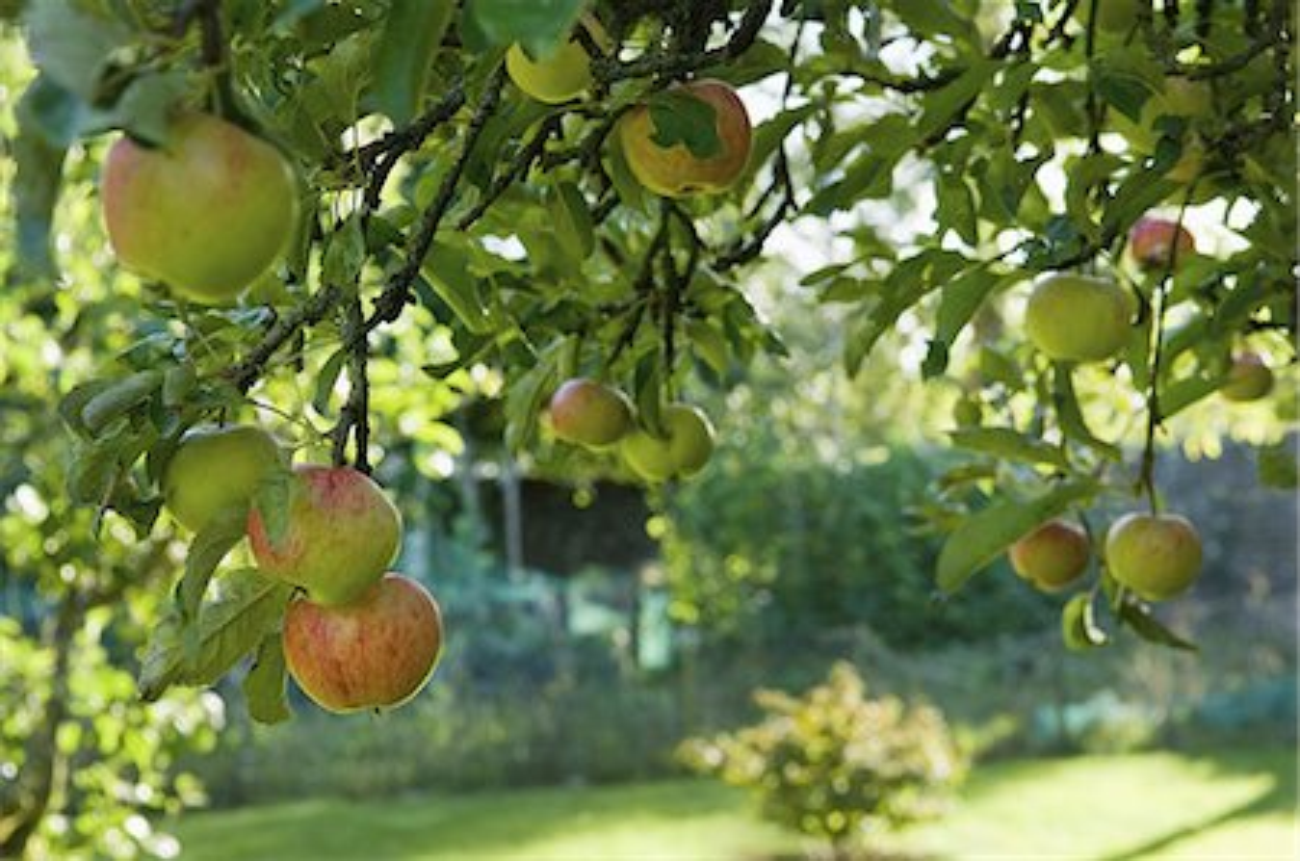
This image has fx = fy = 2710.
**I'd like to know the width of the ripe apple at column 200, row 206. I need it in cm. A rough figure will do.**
The ripe apple at column 200, row 206 is approximately 7 centimetres in width.

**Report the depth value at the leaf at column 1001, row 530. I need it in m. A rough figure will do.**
From the viewpoint of this photo, the leaf at column 1001, row 530 is 1.50 metres away.

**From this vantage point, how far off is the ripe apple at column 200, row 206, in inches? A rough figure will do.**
In this image, the depth of the ripe apple at column 200, row 206 is roughly 37 inches.

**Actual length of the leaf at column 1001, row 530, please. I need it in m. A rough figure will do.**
From one end to the other, the leaf at column 1001, row 530 is roughly 0.10 metres.

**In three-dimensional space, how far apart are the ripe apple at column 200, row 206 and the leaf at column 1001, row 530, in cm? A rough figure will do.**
The ripe apple at column 200, row 206 and the leaf at column 1001, row 530 are 66 centimetres apart.

